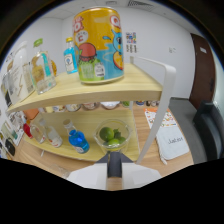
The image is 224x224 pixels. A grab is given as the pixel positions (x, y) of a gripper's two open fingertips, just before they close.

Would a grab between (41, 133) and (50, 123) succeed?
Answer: Yes

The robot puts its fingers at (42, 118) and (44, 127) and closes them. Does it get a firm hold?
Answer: No

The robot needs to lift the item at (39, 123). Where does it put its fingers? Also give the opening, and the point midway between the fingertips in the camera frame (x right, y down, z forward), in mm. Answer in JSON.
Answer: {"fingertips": [[38, 136], [55, 121]], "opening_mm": 66, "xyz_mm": [-169, 42, 176]}

